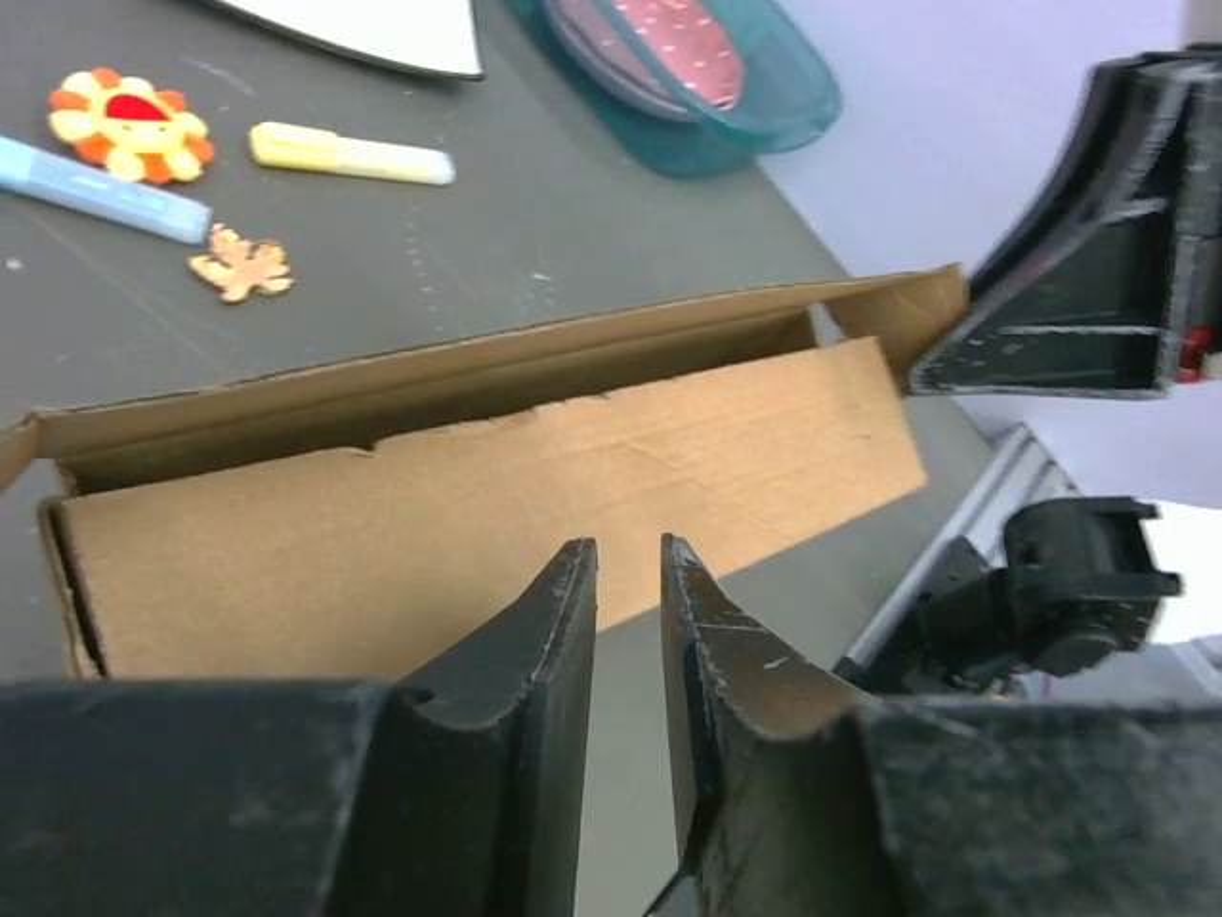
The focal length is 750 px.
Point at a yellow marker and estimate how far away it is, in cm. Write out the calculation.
Pixel: (277, 144)
Edge pixels: (251, 142), (452, 165)
Span in the image = √((452 − 251)² + (165 − 142)²) = 202 px
Actual span ≈ 11.8 cm
Distance = focal length × actual span / span in the image = 750 × 11.8 / 202 = 43.8 cm
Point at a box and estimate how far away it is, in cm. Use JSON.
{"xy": [325, 520], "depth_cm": 14.8}
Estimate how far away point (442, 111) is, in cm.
51.8
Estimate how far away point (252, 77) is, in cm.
44.6
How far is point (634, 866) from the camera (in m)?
0.342
